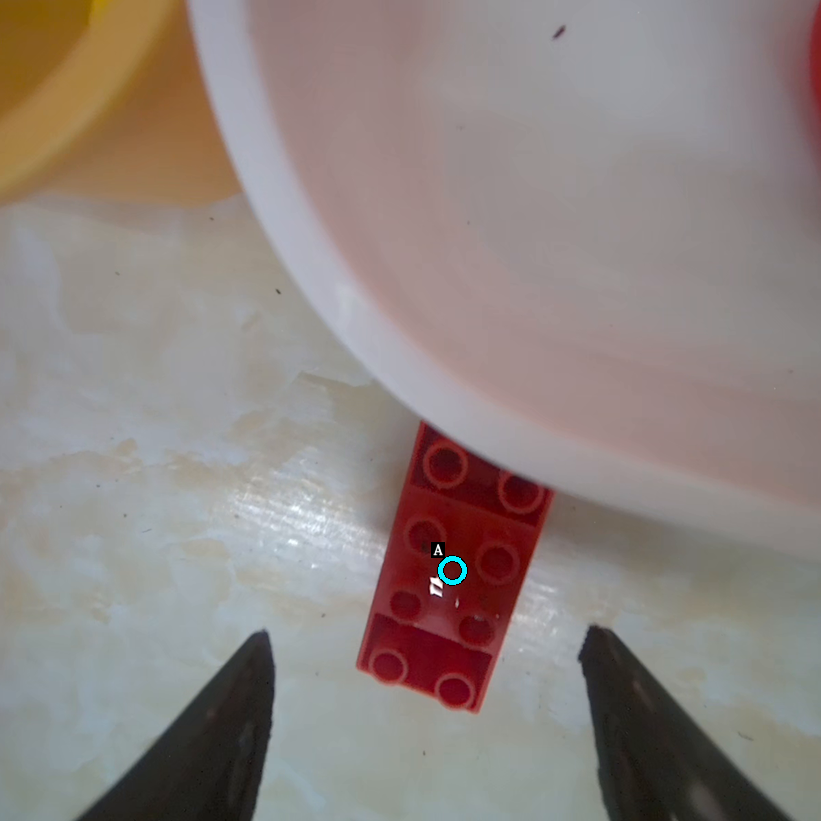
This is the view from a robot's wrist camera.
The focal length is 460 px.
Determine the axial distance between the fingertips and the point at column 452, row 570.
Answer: 1.4cm
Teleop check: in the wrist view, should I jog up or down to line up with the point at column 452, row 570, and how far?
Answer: 0.8cm up
